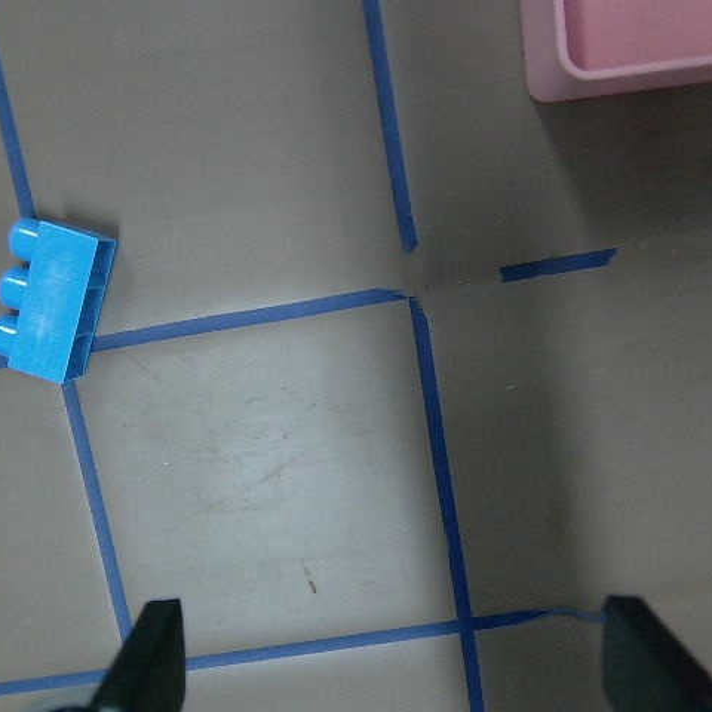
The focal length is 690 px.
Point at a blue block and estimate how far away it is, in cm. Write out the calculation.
Location: (58, 292)
Edge pixels: (29, 372), (66, 226)
Apparent size = √((66 − 29)² + (372 − 226)²) = 151 px
Physical size ≈ 9.4 cm
Depth = focal length × physical size ÷ apparent size = 690 × 9.4 ÷ 151 = 43.0 cm
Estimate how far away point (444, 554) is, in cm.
47.5
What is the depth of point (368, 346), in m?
0.45
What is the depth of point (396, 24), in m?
0.42
